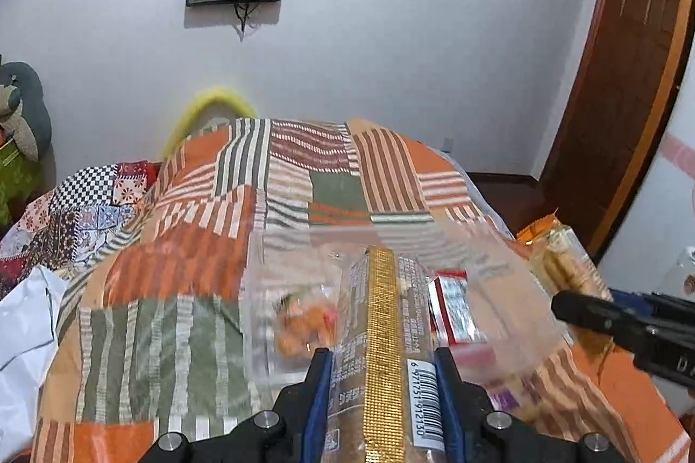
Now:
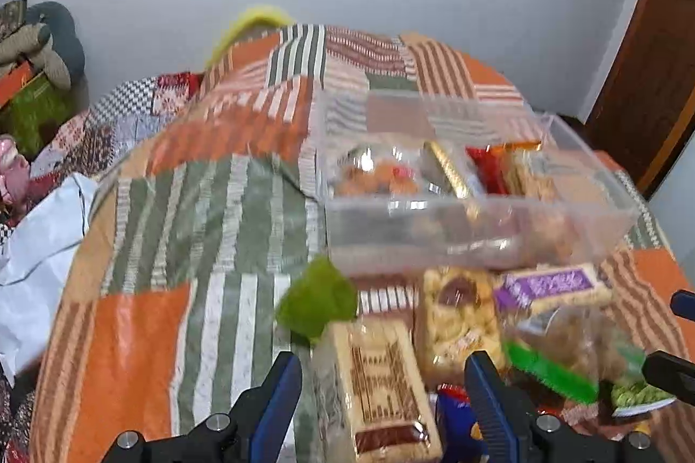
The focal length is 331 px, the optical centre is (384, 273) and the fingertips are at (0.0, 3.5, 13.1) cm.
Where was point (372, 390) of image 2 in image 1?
out of view
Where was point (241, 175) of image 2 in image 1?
[187, 315]
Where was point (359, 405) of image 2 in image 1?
out of view
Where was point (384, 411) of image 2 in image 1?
out of view
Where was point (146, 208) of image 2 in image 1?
[107, 341]
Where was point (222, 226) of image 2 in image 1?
[175, 368]
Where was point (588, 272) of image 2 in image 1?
[513, 391]
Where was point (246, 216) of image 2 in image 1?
[194, 359]
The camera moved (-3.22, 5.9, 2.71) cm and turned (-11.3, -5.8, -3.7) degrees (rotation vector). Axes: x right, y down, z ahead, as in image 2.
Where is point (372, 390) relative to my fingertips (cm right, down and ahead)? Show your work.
In image 1: out of view, so can't triangulate
Estimated depth ≈ 13.0 cm
Right of the camera ≈ -0.5 cm
Down from the camera ≈ 4.8 cm
Offset = (right, down, depth) - fingertips = (-0.5, 4.8, 13.0) - (0.0, 3.5, 13.1) = (-0.5, 1.3, -0.1) cm
Between the fingers? maybe
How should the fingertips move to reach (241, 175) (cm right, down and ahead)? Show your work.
In image 1: (187, 315)
Lens distortion: too large to triangulate
Estimated depth ≈ 26.0 cm
Right of the camera ≈ -12.4 cm
Down from the camera ≈ -8.6 cm
Offset = (right, down, depth) - fingertips = (-12.4, -8.6, 26.0) - (0.0, 3.5, 13.1) = (-12.4, -12.1, 12.9) cm
Between the fingers? no
